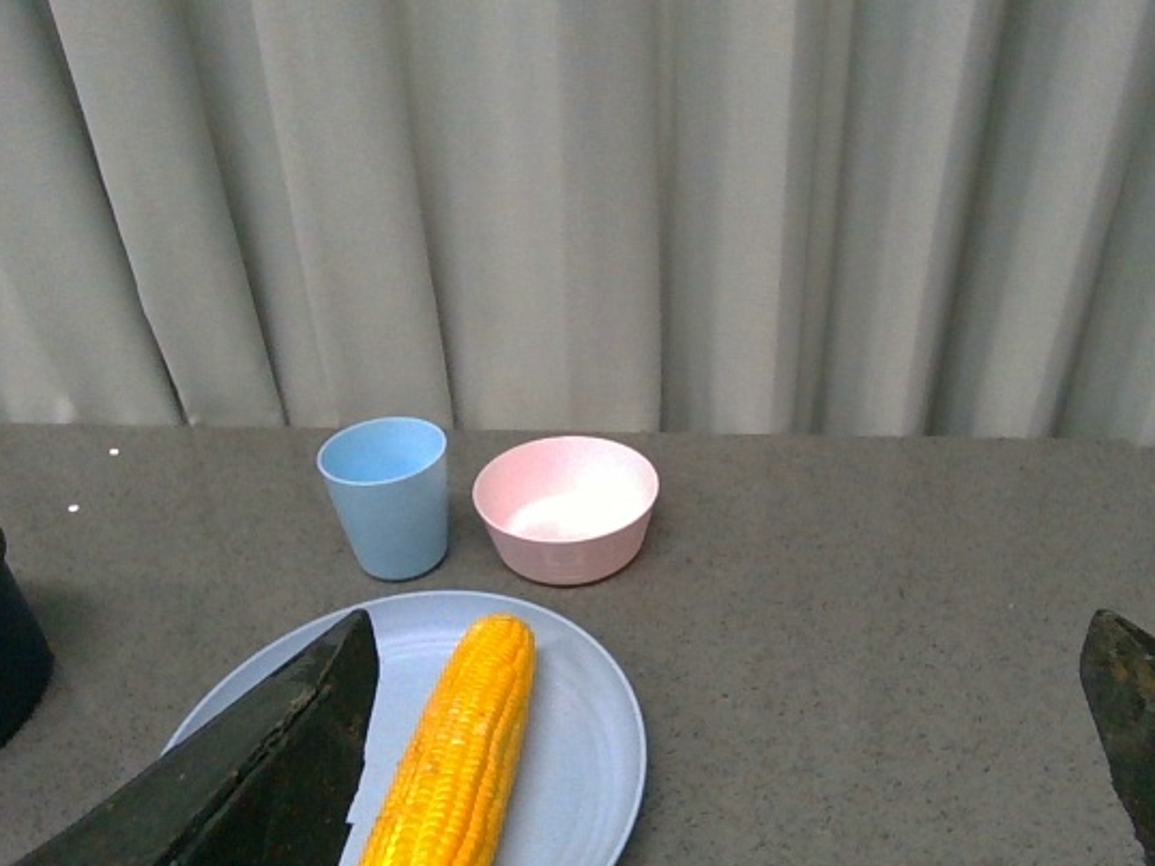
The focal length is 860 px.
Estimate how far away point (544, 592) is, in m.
0.53
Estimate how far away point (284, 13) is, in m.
0.54
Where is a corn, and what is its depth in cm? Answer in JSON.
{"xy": [451, 774], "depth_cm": 35.8}
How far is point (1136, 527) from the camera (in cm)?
58.4
